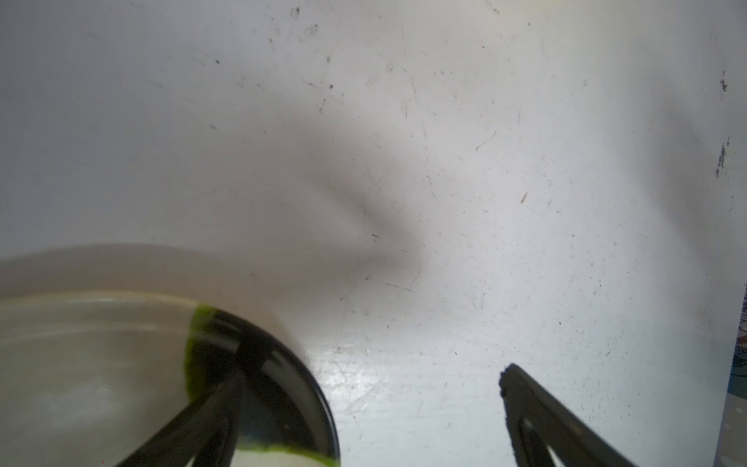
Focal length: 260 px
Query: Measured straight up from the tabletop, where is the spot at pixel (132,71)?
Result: 0.0 inches.
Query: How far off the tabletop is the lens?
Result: 4.2 inches.
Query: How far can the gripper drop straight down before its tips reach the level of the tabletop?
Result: 1.1 inches.
